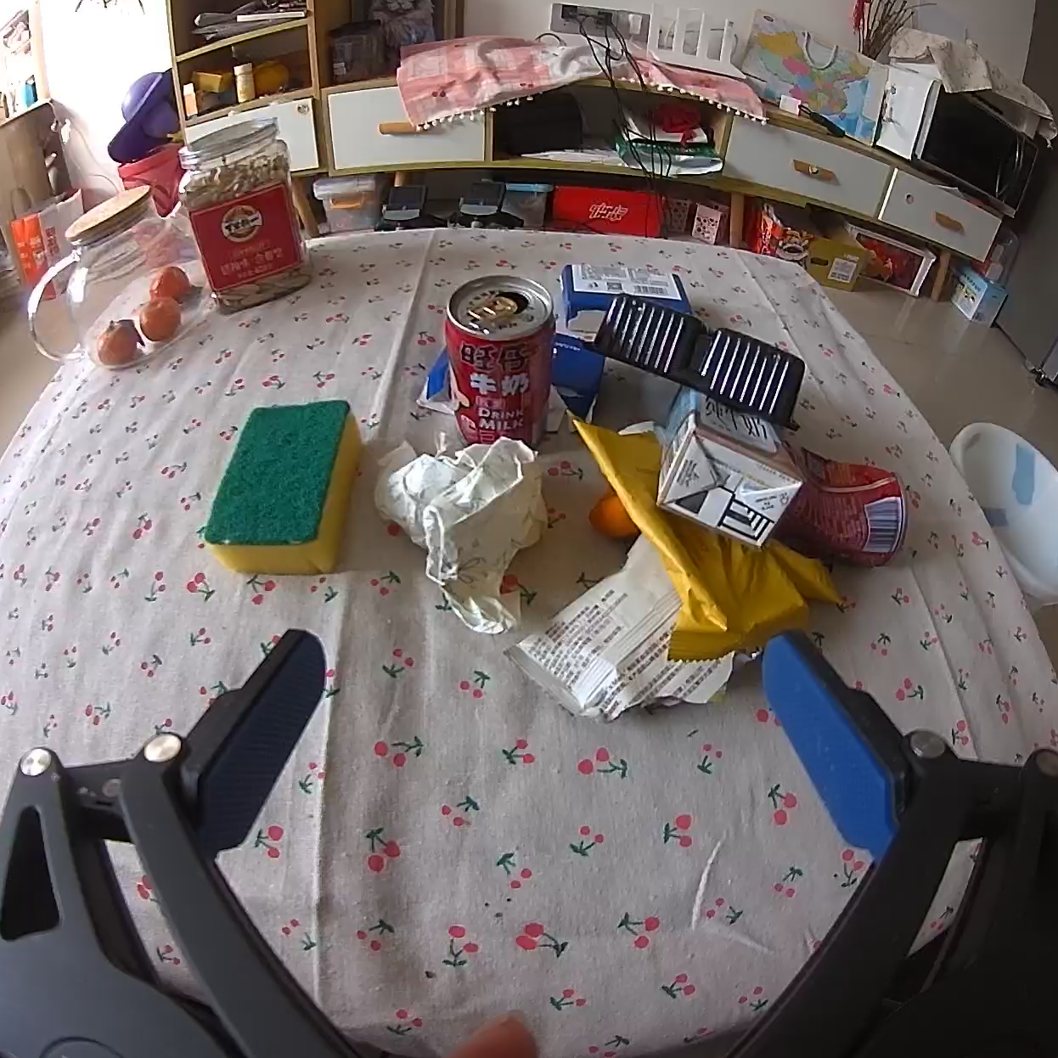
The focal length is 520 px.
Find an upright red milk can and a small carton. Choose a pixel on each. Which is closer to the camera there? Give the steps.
Upright red milk can: pixel (501, 358), depth ~ 22.1 cm
Small carton: pixel (726, 486), depth ~ 18.7 cm
Depths: 18.7 < 22.1
Answer: small carton
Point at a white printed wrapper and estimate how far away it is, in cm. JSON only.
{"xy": [624, 643], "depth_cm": 19.5}
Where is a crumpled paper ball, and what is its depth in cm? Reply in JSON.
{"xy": [471, 507], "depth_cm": 20.0}
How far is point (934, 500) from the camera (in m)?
0.28
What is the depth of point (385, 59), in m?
0.92
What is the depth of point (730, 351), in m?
0.23
